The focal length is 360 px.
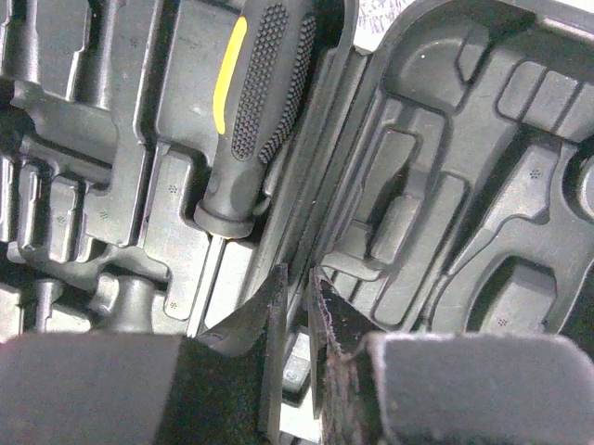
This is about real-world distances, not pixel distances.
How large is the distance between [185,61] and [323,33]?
56mm

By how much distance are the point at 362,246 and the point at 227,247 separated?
0.058 m

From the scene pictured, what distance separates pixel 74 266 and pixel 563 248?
0.231 meters

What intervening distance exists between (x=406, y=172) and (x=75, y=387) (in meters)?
0.141

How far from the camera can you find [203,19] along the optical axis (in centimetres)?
13.8

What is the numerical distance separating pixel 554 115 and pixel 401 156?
0.060 metres

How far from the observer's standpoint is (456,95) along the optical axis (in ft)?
0.467

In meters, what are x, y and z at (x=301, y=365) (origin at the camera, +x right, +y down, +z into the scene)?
(0.000, 0.065, 0.169)

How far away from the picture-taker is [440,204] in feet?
0.503

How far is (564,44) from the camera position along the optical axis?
0.125m

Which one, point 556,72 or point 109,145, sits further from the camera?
point 109,145

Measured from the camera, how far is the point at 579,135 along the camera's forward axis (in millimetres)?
140

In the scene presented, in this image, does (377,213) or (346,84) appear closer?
(346,84)

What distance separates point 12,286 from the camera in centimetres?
17.8

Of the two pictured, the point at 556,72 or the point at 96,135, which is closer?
the point at 556,72

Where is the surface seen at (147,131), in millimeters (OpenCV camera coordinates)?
(-65, -40, 153)

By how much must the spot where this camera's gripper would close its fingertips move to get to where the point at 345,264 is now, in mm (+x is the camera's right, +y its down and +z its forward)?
(20, -2, 8)

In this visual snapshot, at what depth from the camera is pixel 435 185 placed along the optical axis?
5.98 inches

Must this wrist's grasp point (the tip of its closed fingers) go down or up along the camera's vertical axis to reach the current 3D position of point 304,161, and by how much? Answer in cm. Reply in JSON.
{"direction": "up", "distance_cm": 4.4}

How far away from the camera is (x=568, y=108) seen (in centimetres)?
13.9

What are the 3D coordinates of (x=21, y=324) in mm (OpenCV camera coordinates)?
(-141, 49, 182)

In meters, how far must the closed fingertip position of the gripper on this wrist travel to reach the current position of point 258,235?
0.024

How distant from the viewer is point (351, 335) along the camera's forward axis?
0.076m

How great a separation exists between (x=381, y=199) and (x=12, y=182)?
0.168m

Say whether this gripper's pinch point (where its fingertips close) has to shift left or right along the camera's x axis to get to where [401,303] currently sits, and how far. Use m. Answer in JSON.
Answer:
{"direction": "right", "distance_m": 0.047}
